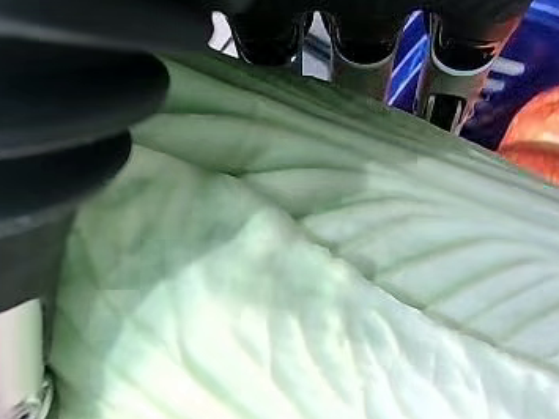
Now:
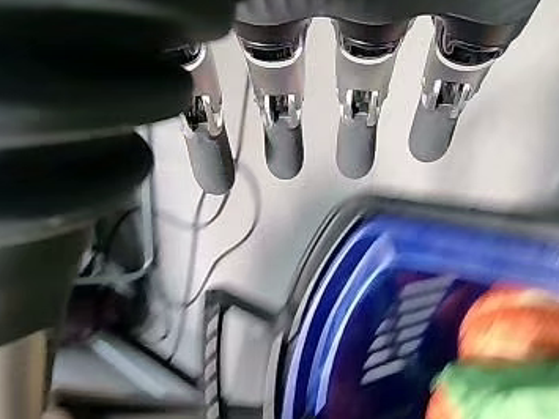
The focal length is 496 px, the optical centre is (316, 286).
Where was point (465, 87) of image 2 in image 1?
moved
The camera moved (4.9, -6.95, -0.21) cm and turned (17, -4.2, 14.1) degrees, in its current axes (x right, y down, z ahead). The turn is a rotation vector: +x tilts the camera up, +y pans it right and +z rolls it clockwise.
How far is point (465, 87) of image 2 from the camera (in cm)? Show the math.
In image 1: it moved, so can't triangulate
Depth by eye ≈ 14.3 cm
